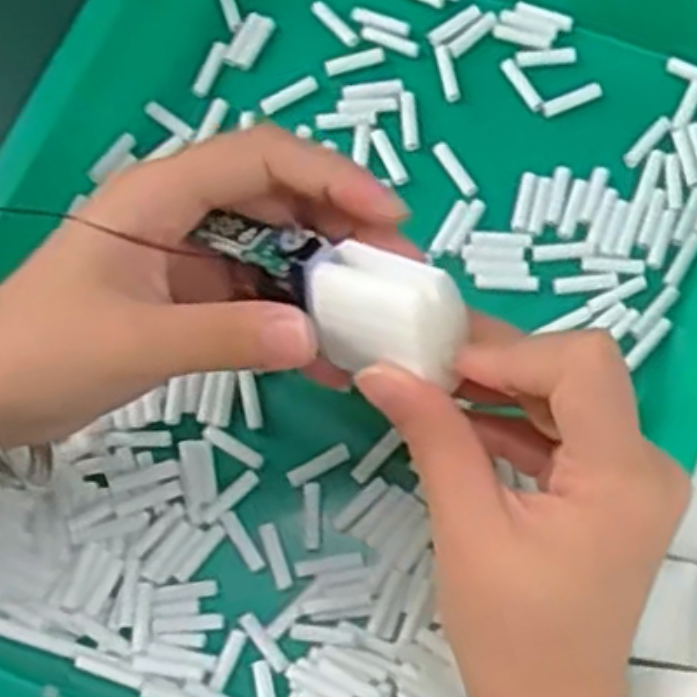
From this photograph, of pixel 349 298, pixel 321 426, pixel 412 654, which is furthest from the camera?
pixel 321 426

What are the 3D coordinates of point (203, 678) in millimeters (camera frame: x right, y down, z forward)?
(-46, 106, 342)

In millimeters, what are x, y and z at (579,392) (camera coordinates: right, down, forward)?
(53, 10, 238)

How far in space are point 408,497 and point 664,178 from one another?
0.148 metres

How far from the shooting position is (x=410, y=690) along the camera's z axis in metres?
0.327

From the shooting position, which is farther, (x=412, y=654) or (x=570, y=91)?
(x=570, y=91)

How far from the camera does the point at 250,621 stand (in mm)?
348

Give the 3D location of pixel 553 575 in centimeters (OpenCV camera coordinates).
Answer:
(4.9, 5.4, 24.6)

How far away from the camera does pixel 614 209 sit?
376 mm

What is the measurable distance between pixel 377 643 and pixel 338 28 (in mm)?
228

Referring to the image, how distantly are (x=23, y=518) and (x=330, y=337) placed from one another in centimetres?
14.7

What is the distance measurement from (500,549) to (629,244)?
160 mm

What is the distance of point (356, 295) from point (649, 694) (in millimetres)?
152

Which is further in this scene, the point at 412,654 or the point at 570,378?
the point at 412,654

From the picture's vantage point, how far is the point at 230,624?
35.0cm

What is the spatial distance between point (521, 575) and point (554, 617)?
0.013m

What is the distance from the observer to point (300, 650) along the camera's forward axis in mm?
345

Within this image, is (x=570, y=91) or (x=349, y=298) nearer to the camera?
(x=349, y=298)

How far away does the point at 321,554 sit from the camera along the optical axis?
352 mm

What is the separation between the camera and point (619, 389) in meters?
0.235

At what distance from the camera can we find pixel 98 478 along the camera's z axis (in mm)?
369

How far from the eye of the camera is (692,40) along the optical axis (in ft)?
1.265

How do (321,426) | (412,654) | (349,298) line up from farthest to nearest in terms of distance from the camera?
(321,426), (412,654), (349,298)
